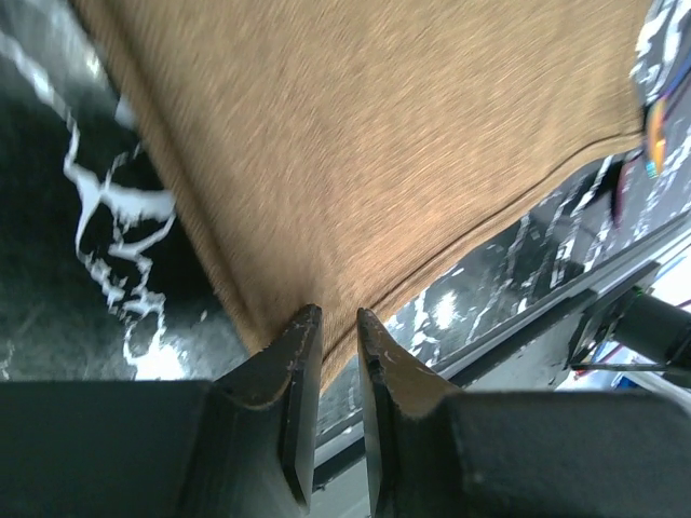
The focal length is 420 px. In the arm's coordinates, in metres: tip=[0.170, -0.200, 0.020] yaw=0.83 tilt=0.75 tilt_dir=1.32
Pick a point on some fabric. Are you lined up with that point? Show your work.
Fabric: pixel (341, 145)
Where the gripper would land, going straight down: (323, 303)
Offset right in the picture ≈ 0.007 m
Offset up in the picture ≈ 0.058 m
Picture right, in the arm's axes = (cos(yaw), sin(yaw)) = (cos(0.83), sin(0.83)) = (0.675, 0.738)
Picture up, in the arm's axes = (-sin(yaw), cos(yaw)) = (-0.738, 0.675)
Move = offset right × picture right + offset up × picture up = 0.007 × (0.675, 0.738) + 0.058 × (-0.738, 0.675) = (-0.038, 0.044) m
Target = tip + move = (0.170, -0.200) + (-0.038, 0.044) = (0.132, -0.156) m
Length of the move = √((-0.038)² + 0.044²) = 0.058 m
Lined up (within 0.02 m)? 0.058 ≥ 0.02, so no
